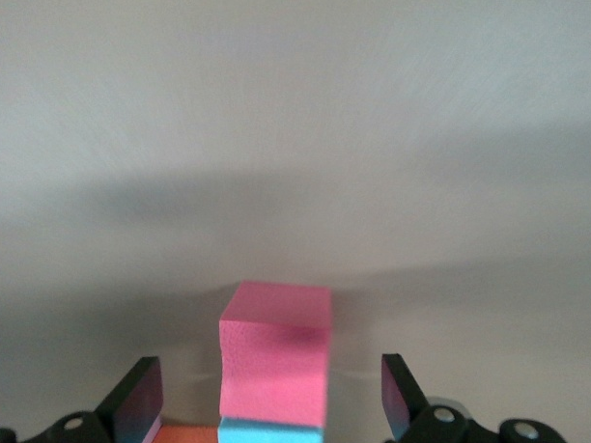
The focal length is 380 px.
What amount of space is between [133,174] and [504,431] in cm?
23.6

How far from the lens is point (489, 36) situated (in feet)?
0.693

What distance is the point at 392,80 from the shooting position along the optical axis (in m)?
0.221

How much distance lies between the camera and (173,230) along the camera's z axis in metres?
0.252

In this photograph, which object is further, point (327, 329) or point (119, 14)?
point (119, 14)

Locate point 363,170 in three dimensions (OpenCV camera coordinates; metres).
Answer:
(0.042, -0.032, 0.233)

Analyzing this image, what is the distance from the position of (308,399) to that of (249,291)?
7.5 centimetres

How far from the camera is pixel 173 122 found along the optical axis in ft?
0.777

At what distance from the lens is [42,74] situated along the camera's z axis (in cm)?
23.8

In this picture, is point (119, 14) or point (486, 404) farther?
point (486, 404)

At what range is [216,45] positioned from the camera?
0.740 ft

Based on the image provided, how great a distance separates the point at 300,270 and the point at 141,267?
111mm

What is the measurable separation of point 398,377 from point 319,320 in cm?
8.3

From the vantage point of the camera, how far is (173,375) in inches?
10.88

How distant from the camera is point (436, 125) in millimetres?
224

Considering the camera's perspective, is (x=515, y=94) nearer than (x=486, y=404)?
Yes

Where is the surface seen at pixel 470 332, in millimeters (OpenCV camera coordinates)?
(118, 75, 249)

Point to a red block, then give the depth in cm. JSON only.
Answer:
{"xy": [275, 353], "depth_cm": 19.8}
